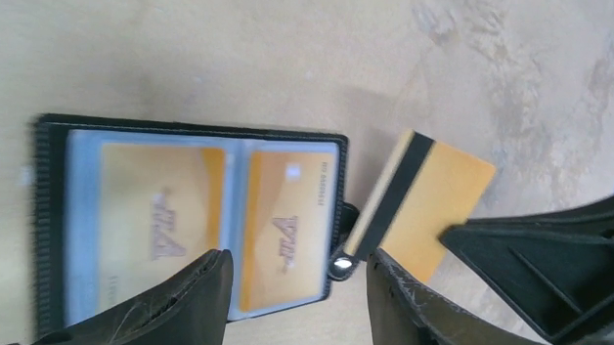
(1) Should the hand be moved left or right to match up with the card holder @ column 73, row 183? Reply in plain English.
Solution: Aligning the TCP with the card holder @ column 73, row 183 requires a shift to the left.
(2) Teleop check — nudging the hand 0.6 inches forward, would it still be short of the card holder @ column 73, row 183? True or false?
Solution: True.
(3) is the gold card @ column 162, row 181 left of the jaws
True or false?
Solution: True.
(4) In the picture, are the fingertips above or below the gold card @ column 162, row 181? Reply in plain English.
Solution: The fingertips appear below the gold card @ column 162, row 181 in the picture.
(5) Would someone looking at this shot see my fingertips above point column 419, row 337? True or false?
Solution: True.
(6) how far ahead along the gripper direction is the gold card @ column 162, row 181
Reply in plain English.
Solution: The axial distance from the jaws to the gold card @ column 162, row 181 is 1.7 inches.
